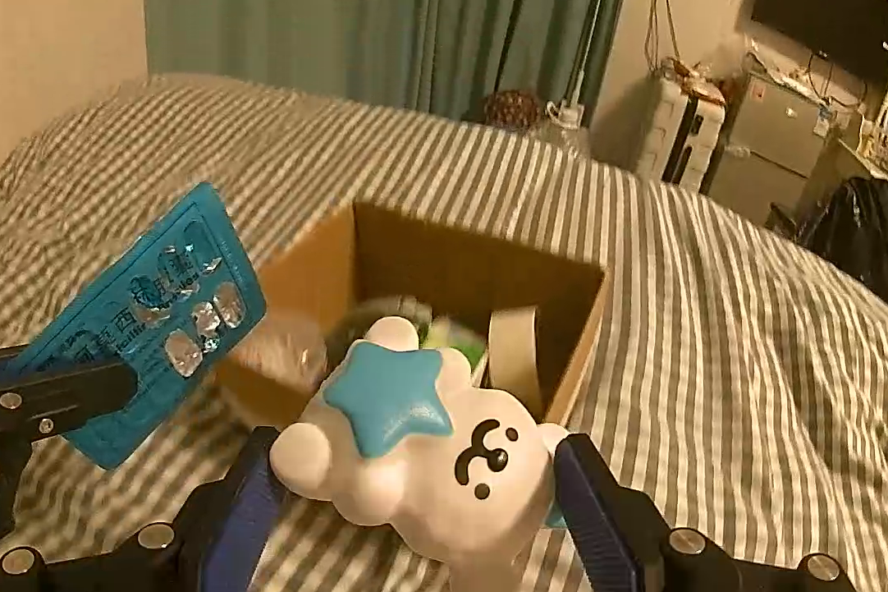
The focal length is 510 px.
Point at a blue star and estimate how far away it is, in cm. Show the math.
Position in the image: (383, 391)
Edges: (331, 405), (435, 388)
Size in the image = √((435 − 331)² + (405 − 388)²) = 105 px
Actual size ≈ 2.3 cm
Distance from the camera = focal length × actual size / size in the image = 510 × 2.3 / 105 = 11.2 cm
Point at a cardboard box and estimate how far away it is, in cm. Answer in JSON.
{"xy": [365, 250], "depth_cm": 44.2}
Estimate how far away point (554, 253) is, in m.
0.359
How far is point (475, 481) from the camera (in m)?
0.101
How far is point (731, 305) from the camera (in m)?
0.475
